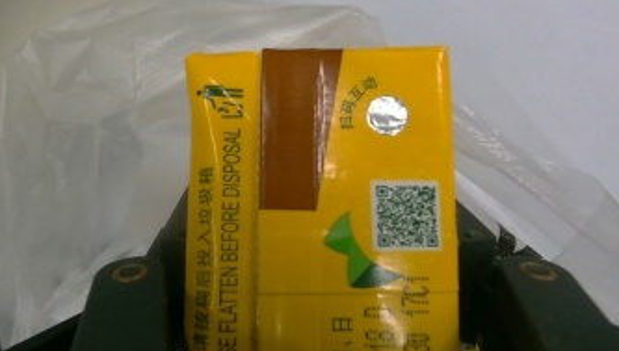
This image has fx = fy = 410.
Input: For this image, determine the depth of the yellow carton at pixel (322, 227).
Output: Approx. 2.0 inches.
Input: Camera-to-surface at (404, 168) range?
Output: Approx. 2.1 inches.
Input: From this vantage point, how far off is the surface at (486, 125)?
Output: Approx. 6.9 inches.
